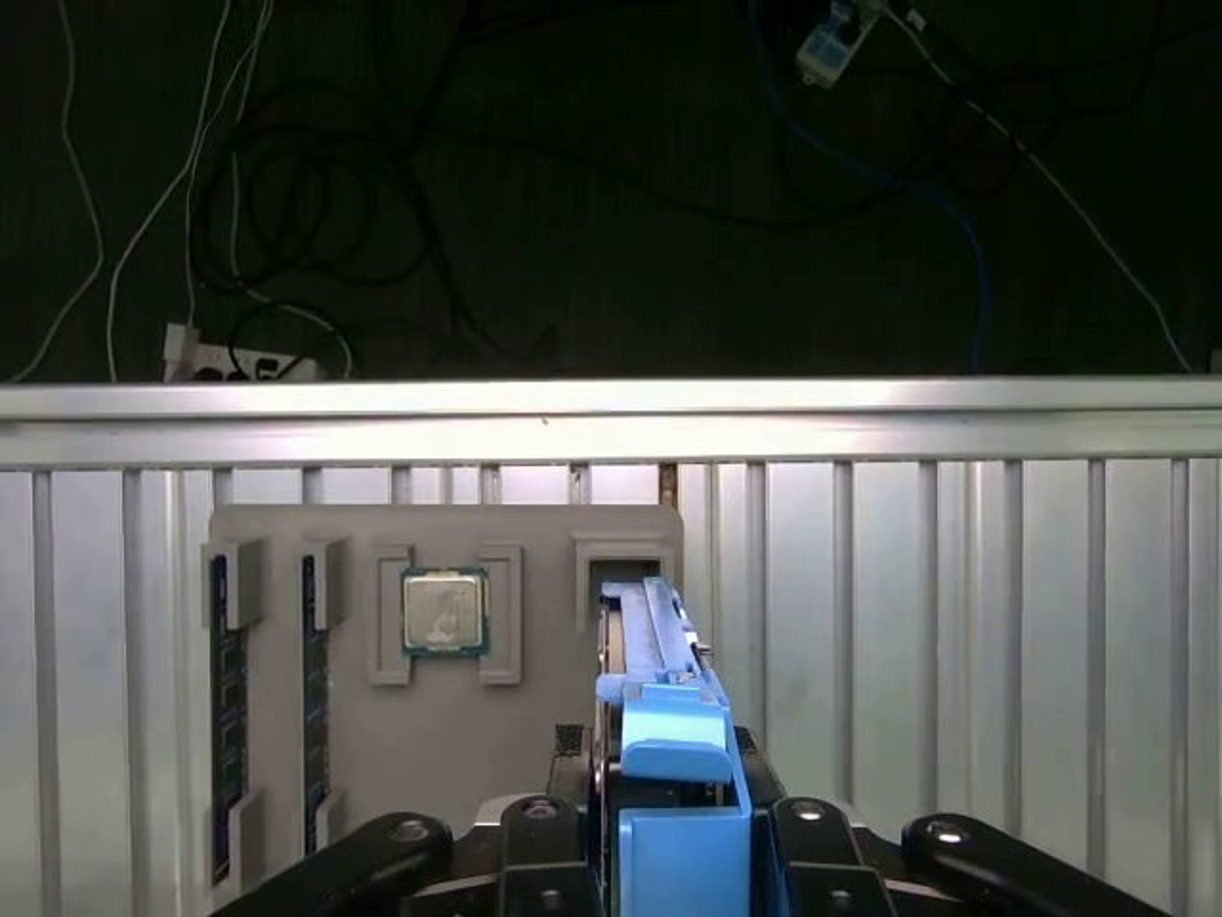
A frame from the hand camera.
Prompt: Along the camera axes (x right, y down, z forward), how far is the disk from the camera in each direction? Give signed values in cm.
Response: 1.0, 4.4, 16.6

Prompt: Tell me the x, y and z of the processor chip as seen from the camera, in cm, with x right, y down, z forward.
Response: -7.0, 6.0, 31.8

